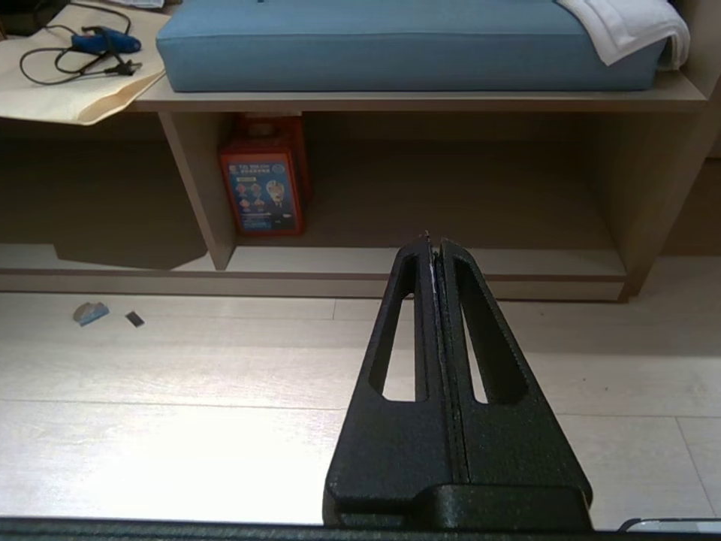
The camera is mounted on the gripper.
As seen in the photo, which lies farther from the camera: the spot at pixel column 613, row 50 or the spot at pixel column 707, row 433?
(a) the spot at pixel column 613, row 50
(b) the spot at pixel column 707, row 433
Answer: (b)
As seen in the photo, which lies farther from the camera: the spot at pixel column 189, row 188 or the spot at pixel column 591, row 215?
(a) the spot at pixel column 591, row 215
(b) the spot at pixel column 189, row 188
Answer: (a)
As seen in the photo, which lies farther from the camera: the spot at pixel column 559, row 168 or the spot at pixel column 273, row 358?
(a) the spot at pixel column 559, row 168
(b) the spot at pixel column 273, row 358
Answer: (a)
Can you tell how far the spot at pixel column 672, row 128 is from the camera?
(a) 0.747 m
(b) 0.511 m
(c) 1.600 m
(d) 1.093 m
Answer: (a)
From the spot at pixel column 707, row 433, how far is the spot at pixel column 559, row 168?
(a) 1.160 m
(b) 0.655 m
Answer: (b)
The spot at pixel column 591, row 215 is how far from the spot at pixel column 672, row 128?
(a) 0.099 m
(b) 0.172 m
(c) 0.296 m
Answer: (c)
